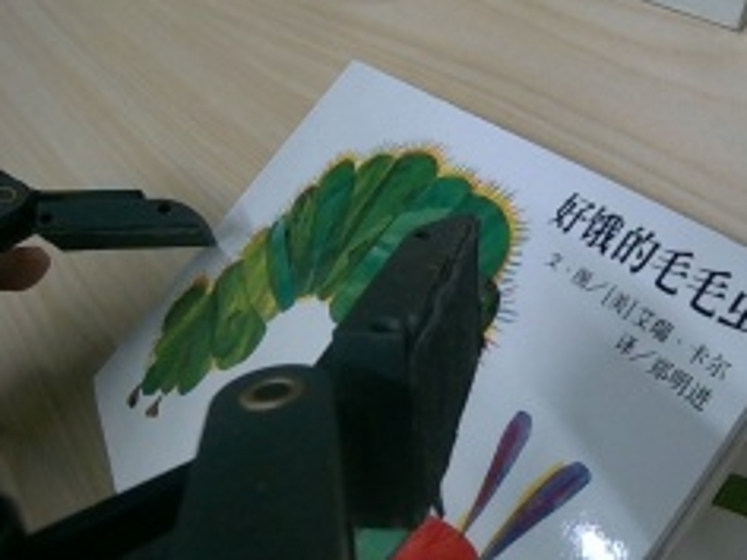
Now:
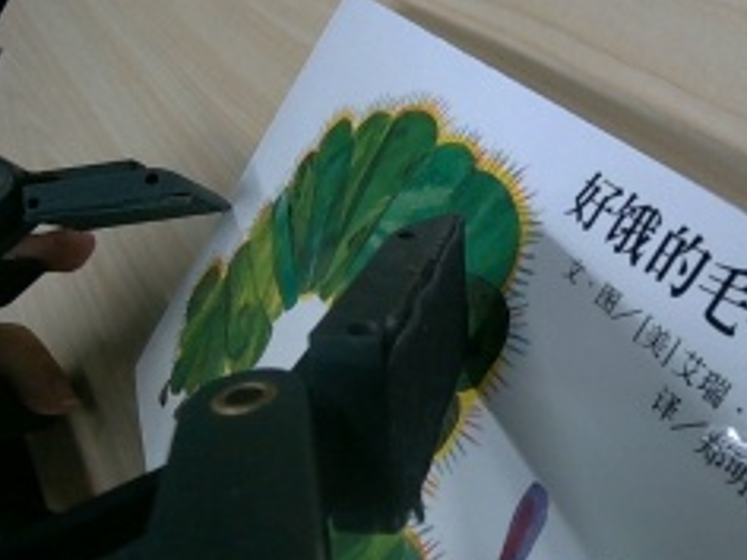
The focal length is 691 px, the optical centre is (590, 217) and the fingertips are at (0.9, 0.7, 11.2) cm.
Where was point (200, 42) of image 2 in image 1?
[187, 90]
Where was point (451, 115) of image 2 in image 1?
[450, 155]
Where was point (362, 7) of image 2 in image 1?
[367, 72]
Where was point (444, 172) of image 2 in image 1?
[443, 197]
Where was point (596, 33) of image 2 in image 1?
[574, 99]
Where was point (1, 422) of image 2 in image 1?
out of view
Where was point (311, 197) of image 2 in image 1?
[311, 221]
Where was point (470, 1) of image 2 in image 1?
[464, 70]
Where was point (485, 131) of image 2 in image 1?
[481, 166]
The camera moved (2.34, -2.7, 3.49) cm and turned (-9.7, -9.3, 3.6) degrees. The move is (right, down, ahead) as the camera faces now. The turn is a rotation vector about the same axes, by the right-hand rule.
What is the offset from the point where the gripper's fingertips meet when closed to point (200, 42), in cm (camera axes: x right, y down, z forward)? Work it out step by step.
Same point in image 1: (187, 90)
Lens distortion: small
Corrected for the turn = (187, 90) rotated by (9.7, 9.3, -3.6) degrees = (302, 1)
Parallax in x = 302 - 200 = 102 px
Pixels from centre = 302 - 590 = -288 px
Depth = (focal length * move right - pixels from centre * move ahead) / parallax = (691 * 2.34 - (-288) * 3.49) / 102 = (1616.94 - (-1005.12)) / 102 = 2622.06 / 102 = 25.7 cm
Right of the camera ~ -14.6 cm
Down from the camera ~ -6.6 cm
Offset = (right, down, depth) - fingertips = (-14.6, -6.6, 25.7) - (0.9, 0.7, 11.2) = (-15.5, -7.3, 14.5) cm
Would the fingertips close on that exact spot? no
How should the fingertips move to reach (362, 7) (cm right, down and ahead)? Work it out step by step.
Same point in image 1: (367, 72)
Lens distortion: small
Corrected for the turn = (367, 72) rotated by (9.7, 9.3, -3.6) degrees = (466, -36)
Parallax in x = 466 - 362 = 104 px
Pixels from centre = 466 - 590 = -124 px
Depth = (focal length * move right - pixels from centre * move ahead) / parallax = (691 * 2.34 - (-124) * 3.49) / 104 = (1616.94 - (-432.76)) / 104 = 2049.7 / 104 = 19.7 cm
Right of the camera = (x - centre x) * depth / focal length = (362 - 590) * 19.7 / 691 = -6.5 cm
Down from the camera = (y - centre y) * depth / focal length = (7 - 217) * 19.7 / 691 = -6.0 cm
Offset = (right, down, depth) - fingertips = (-6.5, -6.0, 19.7) - (0.9, 0.7, 11.2) = (-7.4, -6.7, 8.5) cm
Would the fingertips close on that exact spot? no
